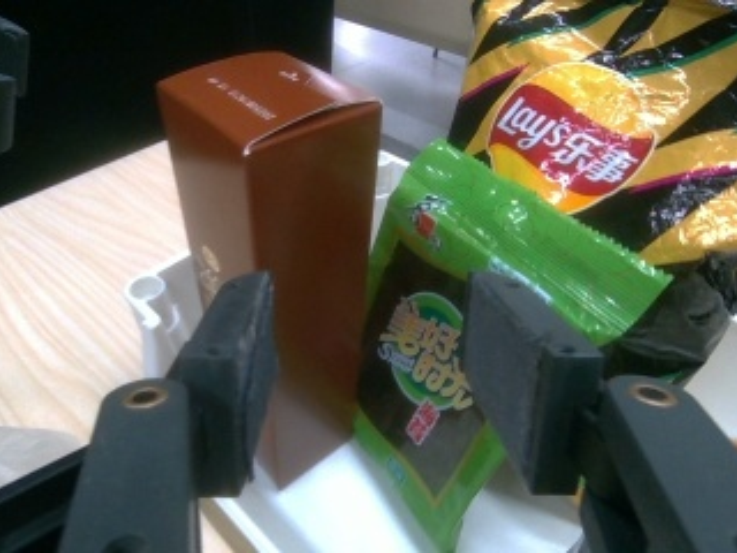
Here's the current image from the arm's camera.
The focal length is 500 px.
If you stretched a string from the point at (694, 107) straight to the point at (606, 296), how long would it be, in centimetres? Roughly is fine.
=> My estimate is 7 cm.
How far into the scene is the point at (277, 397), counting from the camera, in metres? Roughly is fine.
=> Close to 0.20 m.
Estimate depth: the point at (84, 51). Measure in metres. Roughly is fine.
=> Close to 1.03 m.
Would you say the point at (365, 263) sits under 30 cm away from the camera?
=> Yes.
